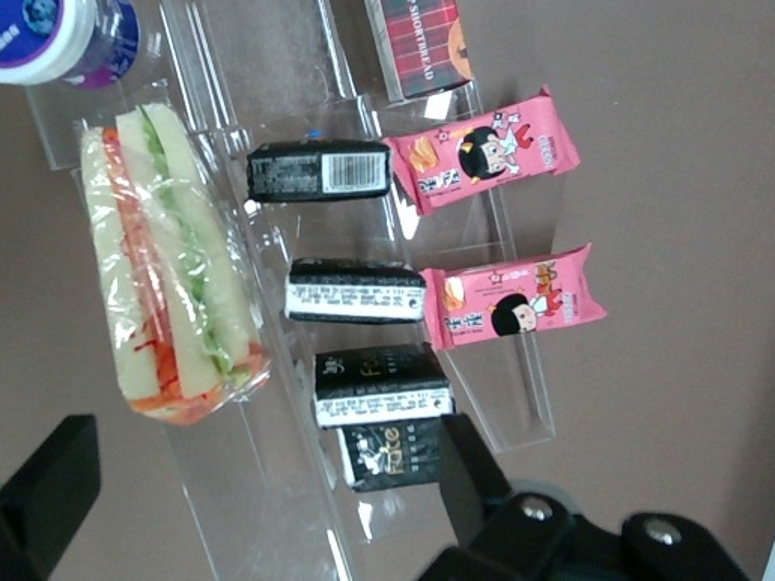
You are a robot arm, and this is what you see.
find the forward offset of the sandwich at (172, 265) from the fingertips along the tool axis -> The forward offset of the sandwich at (172, 265) from the gripper's fingertips along the tool axis is 65 millimeters.
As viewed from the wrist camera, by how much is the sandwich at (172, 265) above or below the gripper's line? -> To bring the jaws onto the sandwich at (172, 265) vertically in the wrist view, the gripper should travel 28 millimeters up.
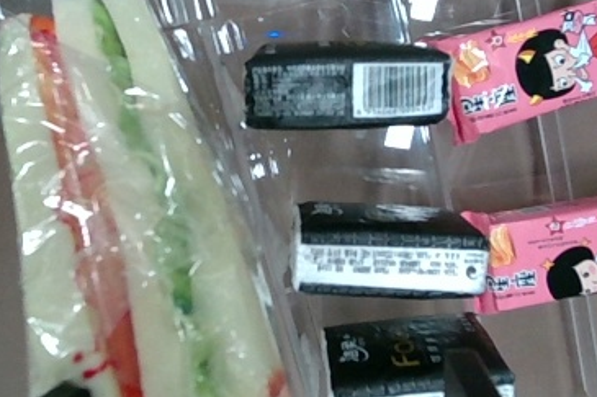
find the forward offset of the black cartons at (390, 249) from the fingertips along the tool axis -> The forward offset of the black cartons from the gripper's fingertips along the tool axis is 82 millimeters.
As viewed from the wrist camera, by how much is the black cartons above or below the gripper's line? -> To bring the jaws onto the black cartons vertically in the wrist view, the gripper should travel 3 millimeters up.
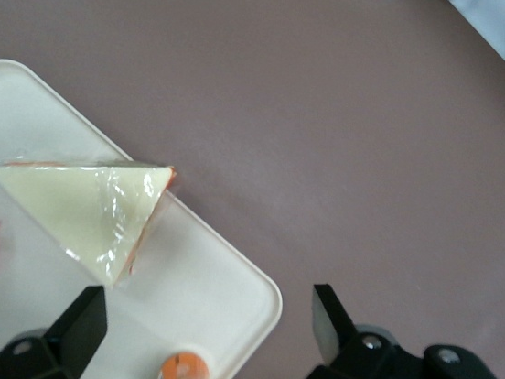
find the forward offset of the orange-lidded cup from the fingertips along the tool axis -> The forward offset of the orange-lidded cup from the gripper's fingertips along the tool axis is 164 millimeters.
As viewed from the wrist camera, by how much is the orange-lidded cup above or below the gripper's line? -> To bring the jaws onto the orange-lidded cup vertically in the wrist view, the gripper should travel 168 millimeters down.
